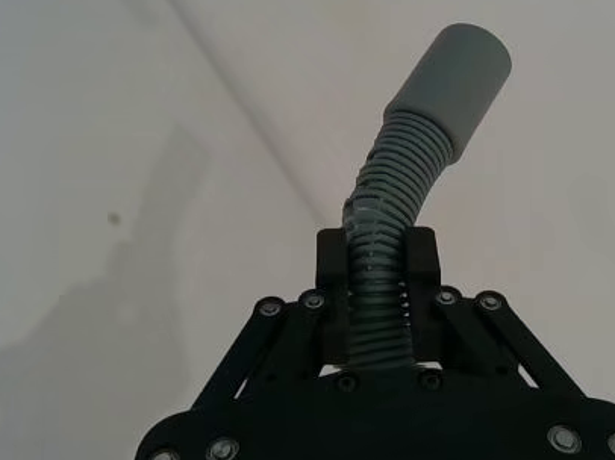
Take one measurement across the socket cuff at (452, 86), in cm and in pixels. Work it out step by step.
True size ≈ 2.6 cm
Endpoints: (418, 63), (487, 111)
Size in the image = √((487 − 418)² + (111 − 63)²) = 84 px
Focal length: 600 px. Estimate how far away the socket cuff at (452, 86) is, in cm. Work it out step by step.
Distance = focal length × true size ÷ size in the image = 600 × 2.6 ÷ 84 = 18.6 cm
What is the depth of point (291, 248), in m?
0.329
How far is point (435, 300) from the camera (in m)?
0.150
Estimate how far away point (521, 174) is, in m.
0.398
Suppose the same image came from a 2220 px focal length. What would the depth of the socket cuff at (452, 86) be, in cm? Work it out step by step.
Distance = focal length × true size ÷ size in the image = 2220 × 2.6 ÷ 84 = 68.7 cm
